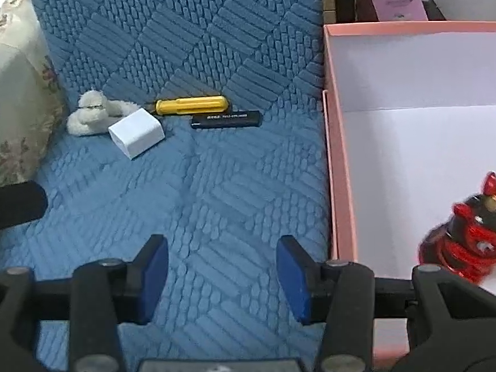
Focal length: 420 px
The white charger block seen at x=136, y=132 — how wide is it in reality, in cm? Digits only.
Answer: 5.6
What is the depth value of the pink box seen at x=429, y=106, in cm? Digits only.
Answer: 45.2
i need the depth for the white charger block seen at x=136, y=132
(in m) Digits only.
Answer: 0.482
